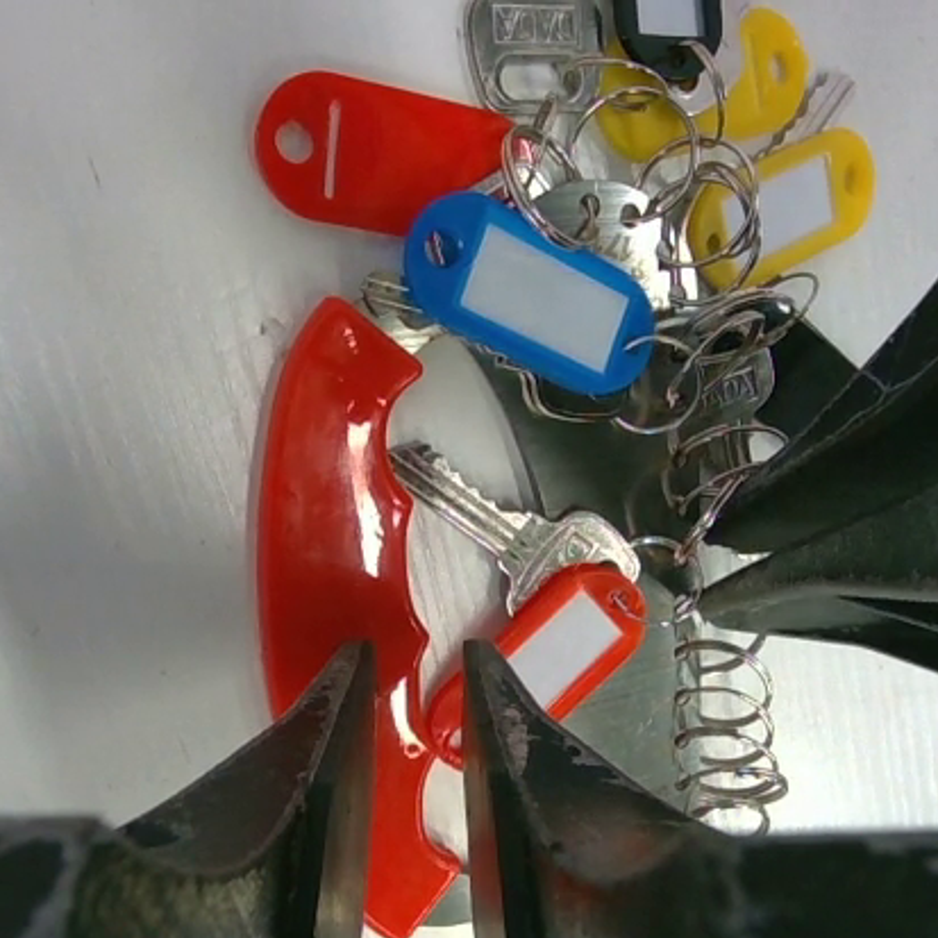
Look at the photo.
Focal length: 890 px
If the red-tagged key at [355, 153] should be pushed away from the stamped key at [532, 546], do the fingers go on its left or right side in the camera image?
right

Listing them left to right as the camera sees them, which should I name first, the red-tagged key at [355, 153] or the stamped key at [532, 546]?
the red-tagged key

